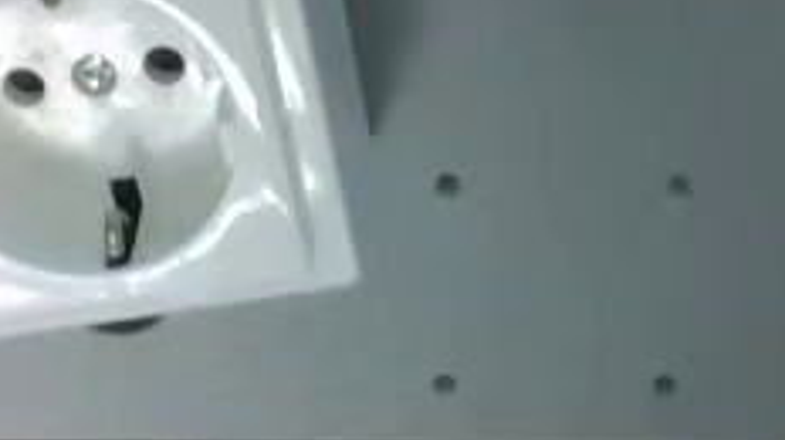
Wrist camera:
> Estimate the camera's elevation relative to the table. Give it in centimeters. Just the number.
28.6
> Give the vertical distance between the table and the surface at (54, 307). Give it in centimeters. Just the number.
5.1
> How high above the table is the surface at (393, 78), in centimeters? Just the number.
0.0
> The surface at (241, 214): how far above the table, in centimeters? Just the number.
5.1
